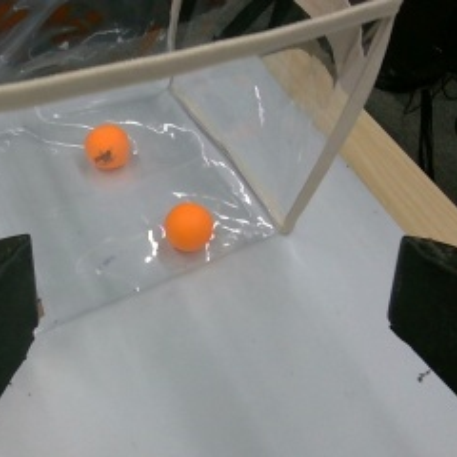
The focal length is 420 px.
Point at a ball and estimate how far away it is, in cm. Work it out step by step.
Pixel: (107, 147)
Edges: (84, 147), (130, 147)
Size in pixels = 130 − 84 = 46 px
Physical size ≈ 4.3 cm
Depth = focal length × physical size ÷ size in pixels = 420 × 4.3 ÷ 46 = 39.3 cm
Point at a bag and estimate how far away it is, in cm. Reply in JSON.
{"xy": [107, 73], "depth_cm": 14.8}
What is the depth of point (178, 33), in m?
0.388
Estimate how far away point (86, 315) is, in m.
0.318
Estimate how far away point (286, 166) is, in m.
0.376
